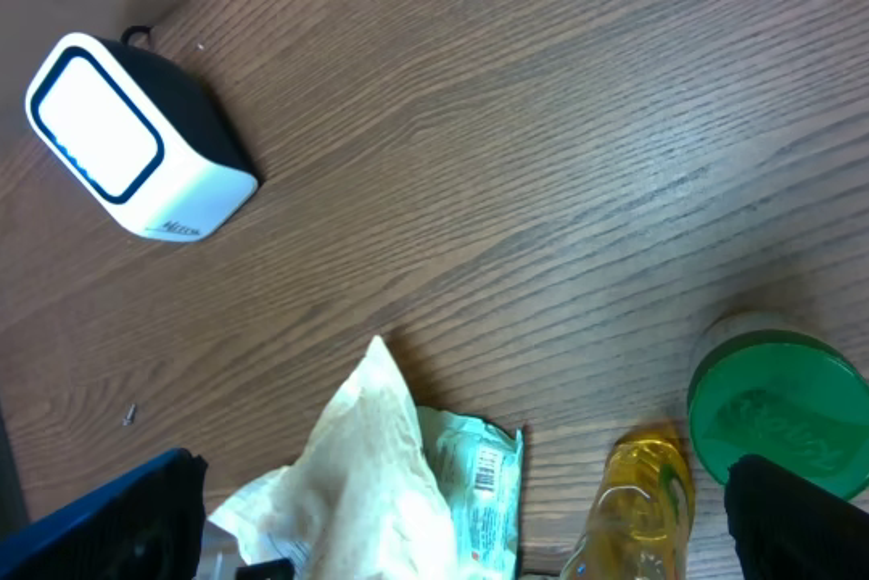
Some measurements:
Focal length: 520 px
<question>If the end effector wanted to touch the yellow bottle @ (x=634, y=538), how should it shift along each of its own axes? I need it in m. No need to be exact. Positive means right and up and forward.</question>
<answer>[+0.06, -0.11, +0.08]</answer>
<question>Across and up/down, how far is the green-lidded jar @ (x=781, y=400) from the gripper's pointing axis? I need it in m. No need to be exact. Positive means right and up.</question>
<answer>[+0.11, -0.05]</answer>
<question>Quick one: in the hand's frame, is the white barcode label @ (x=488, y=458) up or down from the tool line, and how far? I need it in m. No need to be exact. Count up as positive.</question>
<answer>-0.15</answer>
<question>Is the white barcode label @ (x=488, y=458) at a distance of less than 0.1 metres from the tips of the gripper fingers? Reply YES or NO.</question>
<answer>NO</answer>
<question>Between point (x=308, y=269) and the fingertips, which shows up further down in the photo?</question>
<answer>the fingertips</answer>
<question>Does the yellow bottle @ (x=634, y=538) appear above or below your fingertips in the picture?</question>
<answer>below</answer>
